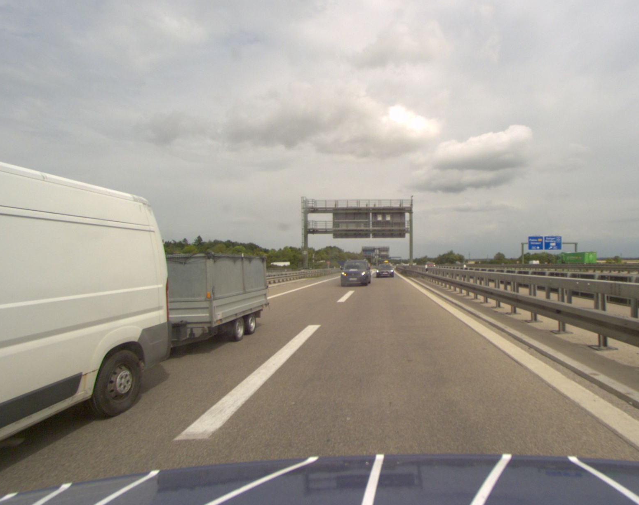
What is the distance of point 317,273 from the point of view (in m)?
50.9

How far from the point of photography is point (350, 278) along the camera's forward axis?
80.8 ft

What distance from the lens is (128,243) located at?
4694 mm

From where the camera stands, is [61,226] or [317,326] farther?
[317,326]

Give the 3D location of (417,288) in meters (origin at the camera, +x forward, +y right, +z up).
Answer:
(22.37, 6.21, -2.23)

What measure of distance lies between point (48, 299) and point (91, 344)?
0.66m

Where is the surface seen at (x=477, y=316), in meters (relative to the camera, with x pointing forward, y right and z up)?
(10.01, 4.53, -1.81)

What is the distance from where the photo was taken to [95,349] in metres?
4.02

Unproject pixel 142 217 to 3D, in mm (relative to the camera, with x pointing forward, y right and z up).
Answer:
(5066, -2096, 414)

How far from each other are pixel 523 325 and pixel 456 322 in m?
1.79

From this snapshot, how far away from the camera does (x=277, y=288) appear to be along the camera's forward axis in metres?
27.6

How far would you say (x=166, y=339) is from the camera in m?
5.11

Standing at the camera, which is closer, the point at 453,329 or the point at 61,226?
the point at 61,226

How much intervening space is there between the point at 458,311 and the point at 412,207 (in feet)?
135

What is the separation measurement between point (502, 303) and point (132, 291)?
309 inches

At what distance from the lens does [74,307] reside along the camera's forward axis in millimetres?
3824

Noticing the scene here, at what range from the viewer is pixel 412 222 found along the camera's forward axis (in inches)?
2004

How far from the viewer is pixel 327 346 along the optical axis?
7.59 m

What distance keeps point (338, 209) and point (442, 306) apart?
135ft

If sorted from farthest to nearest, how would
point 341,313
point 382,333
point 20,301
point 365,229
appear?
point 365,229 → point 341,313 → point 382,333 → point 20,301

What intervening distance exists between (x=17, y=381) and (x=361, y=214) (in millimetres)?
50860

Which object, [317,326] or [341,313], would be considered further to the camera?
[341,313]

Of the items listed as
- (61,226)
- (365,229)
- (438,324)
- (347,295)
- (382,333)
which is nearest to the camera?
(61,226)
